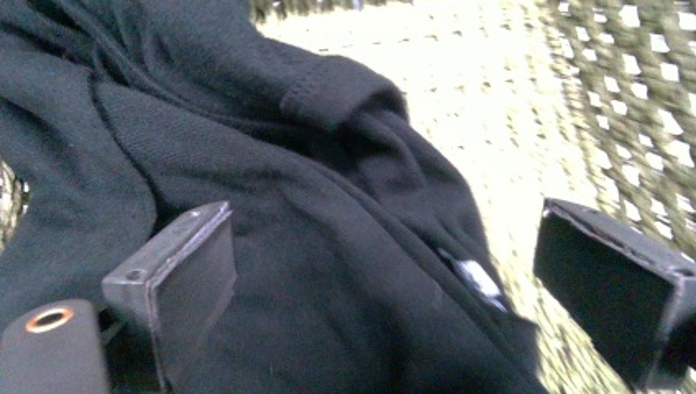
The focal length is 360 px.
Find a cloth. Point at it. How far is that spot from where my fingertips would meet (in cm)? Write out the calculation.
Where the fingertips would meet: pixel (378, 220), depth ≈ 11.4 cm
Cloth: pixel (271, 247), depth ≈ 13.5 cm
Forward = object depth − fingertip depth = 13.5 − 11.4 = 2.1 cm
Right of the fingertips ≈ -3.9 cm
Down from the fingertips ≈ 1.1 cm
Distance = √(forward² + right² + down²) = √(2.1² + (-3.9)² + 1.1²) = 4.6 cm
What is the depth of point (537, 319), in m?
0.151
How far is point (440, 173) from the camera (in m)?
0.148
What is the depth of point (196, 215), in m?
0.086
